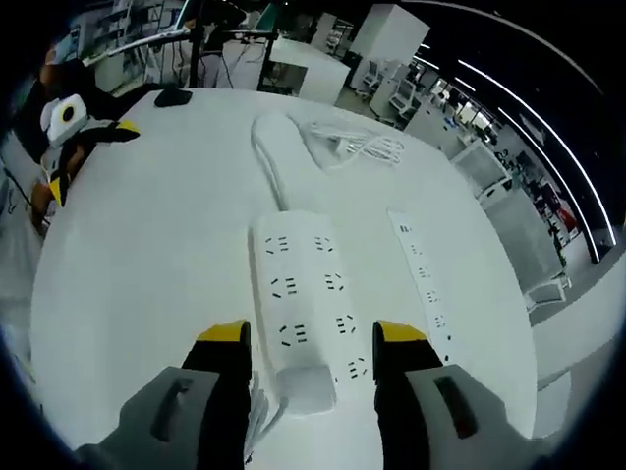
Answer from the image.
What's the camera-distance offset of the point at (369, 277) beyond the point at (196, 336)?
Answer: 10 cm
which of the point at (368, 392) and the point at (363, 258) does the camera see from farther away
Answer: the point at (363, 258)
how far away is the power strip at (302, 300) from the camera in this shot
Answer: 18 cm
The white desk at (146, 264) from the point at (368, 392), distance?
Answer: 28 cm
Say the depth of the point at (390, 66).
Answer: 260 cm
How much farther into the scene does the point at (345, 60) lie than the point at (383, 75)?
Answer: 45 cm
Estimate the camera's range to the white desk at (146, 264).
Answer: 17 cm
